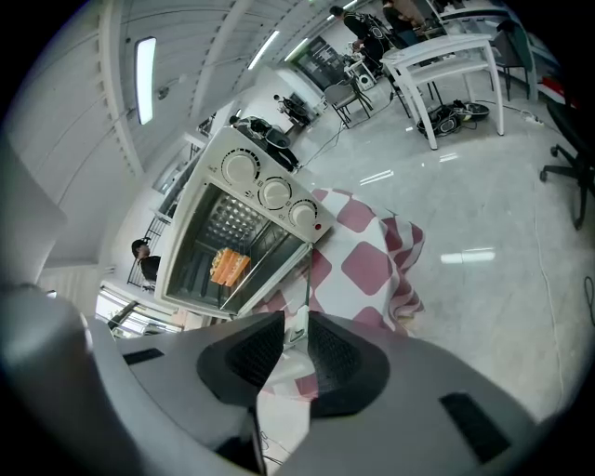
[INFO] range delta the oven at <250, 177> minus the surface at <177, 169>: -3324 millimetres.
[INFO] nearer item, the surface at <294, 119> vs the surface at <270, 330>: The surface at <270, 330>.
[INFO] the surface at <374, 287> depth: 191 millimetres.
